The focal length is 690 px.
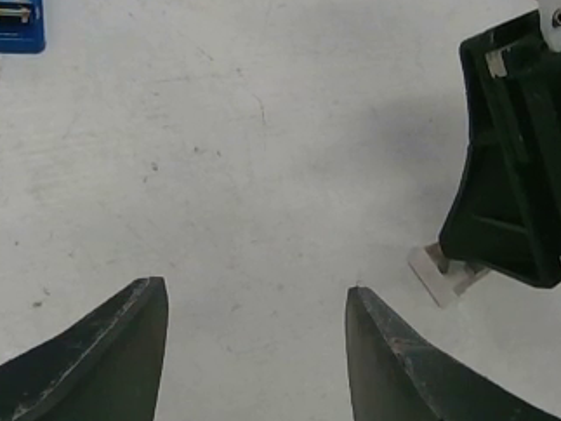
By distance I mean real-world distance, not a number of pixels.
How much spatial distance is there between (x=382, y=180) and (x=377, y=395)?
0.892ft

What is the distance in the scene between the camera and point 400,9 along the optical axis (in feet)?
1.42

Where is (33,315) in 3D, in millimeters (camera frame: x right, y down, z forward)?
(-101, 43, 279)

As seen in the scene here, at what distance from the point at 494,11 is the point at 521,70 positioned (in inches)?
9.88

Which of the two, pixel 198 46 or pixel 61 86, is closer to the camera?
pixel 61 86

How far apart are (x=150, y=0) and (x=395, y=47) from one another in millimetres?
147

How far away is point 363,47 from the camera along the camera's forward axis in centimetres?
40.6

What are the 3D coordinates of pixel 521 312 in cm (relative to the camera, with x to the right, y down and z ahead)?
(12.8, 5.4, 36.1)

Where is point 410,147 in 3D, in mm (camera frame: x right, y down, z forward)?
(73, -35, 385)

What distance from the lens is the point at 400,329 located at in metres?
0.11

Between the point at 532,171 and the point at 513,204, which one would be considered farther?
the point at 513,204

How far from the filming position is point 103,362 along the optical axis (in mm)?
100

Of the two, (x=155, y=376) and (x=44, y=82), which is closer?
(x=155, y=376)

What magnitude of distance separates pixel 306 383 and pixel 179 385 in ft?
0.19

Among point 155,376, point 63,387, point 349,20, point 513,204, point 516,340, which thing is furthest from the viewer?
point 349,20

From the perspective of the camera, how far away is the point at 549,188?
251 millimetres

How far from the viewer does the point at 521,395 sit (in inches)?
13.33

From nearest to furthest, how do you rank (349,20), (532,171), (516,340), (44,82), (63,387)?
(63,387), (532,171), (44,82), (516,340), (349,20)

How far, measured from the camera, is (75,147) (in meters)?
0.32

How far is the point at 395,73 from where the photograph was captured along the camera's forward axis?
40.6cm

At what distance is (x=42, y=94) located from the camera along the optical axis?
0.32m

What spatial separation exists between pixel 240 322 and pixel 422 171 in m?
0.14

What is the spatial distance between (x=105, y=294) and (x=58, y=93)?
0.10 metres
